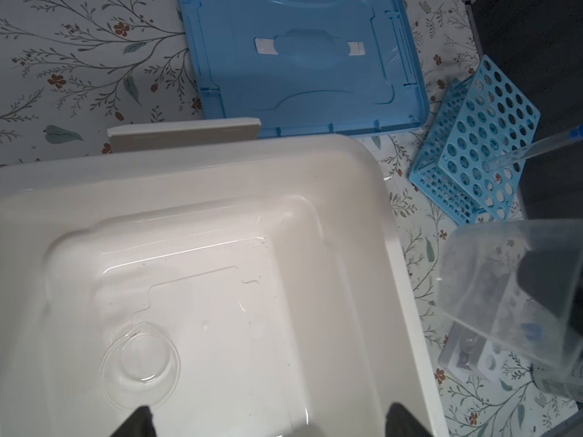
**Question:** Is the gripper horizontally offset to the right of the blue lid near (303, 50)?
[1] No [2] Yes
**Answer:** 1

**Question:** The large white plastic tub near (237, 245) to the right of fingertips?
[1] Yes [2] No
**Answer:** 2

**Question:** would the gripper's fingertips end up beyond the blue lid after going 30 centimeters forward?
[1] Yes [2] No
**Answer:** 2

